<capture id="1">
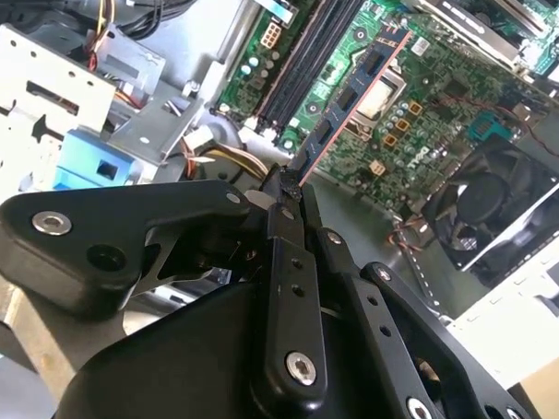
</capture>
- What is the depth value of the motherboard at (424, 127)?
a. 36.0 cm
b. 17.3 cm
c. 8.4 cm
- a
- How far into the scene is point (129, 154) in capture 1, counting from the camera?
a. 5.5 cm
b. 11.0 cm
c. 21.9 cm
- c
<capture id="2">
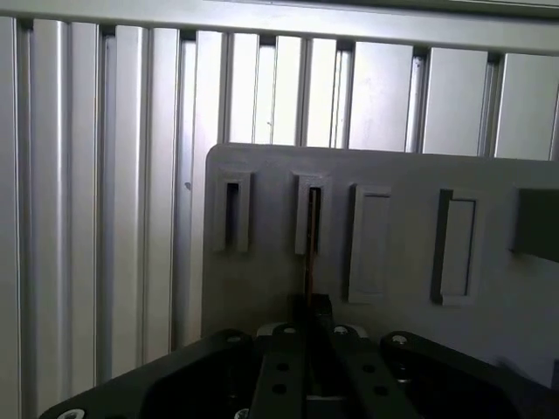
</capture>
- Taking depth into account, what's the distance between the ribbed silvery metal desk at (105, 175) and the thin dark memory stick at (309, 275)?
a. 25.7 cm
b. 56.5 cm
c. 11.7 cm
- c
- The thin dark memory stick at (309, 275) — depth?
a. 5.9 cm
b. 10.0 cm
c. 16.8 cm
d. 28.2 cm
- c
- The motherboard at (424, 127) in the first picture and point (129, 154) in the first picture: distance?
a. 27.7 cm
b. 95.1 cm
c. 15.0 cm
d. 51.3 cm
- a
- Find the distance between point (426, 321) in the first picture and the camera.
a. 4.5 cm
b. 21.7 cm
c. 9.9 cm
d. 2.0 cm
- c
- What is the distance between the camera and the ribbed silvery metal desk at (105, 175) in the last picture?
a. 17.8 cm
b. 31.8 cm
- a
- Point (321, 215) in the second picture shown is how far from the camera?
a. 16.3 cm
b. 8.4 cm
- a
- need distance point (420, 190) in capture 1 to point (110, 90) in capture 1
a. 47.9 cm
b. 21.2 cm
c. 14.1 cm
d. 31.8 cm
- d
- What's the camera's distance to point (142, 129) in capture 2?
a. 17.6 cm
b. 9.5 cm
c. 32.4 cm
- a
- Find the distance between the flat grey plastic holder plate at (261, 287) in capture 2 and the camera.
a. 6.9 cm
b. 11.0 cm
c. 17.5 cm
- c
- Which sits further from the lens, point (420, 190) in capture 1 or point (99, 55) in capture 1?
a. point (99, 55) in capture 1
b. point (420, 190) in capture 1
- b
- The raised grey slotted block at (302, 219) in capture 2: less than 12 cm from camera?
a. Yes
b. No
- b
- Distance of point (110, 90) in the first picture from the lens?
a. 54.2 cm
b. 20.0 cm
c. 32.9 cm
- b
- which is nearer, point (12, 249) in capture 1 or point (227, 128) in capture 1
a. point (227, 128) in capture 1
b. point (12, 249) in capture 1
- b
